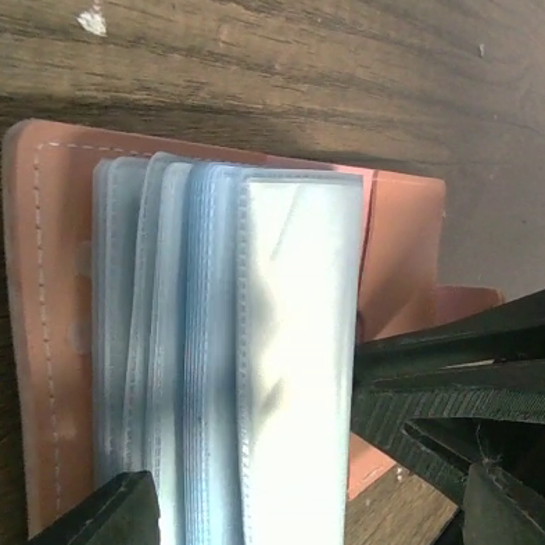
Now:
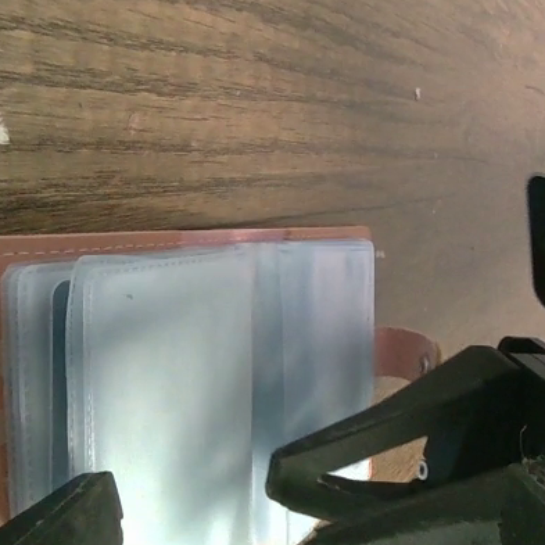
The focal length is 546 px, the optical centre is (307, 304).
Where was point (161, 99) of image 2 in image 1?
[248, 13]
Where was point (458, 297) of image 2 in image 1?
[510, 270]
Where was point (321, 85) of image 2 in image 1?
[394, 25]
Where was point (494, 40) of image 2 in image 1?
out of view
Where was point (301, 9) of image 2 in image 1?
out of view
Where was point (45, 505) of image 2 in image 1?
on the gripper
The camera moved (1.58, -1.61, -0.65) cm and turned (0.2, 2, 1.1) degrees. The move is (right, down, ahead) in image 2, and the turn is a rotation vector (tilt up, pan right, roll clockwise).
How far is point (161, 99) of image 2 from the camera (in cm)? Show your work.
In image 1: (248, 13)
Lens distortion: small
Without the rotation = (248, 13) rotated by (-0.2, -2, -1.1) degrees = (223, 15)
Shift in y = 15 - 99 = -84 px
Pixels from centre = 15 - 304 = -289 px
Depth = (focal length * move down - pixels from centre * move ahead) / shift = (546 * (-1.61) - (-289) * (-0.65)) / (-84) = (-879.06 - 187.85) / (-84) = -1066.91 / (-84) = 12.7 cm
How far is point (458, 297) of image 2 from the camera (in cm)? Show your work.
In image 1: (510, 270)
Lens distortion: small
Without the rotation = (510, 270) rotated by (-0.2, -2, -1.1) degrees = (488, 269)
Shift in x = 488 - 458 = 30 px
Pixels from centre = 488 - 307 = 181 px
Depth = (focal length * move right - pixels from centre * move ahead) / shift = (546 * 1.58 - 181 * (-0.65)) / 30 = (862.68 - (-117.65)) / 30 = 980.33 / 30 = 32.7 cm
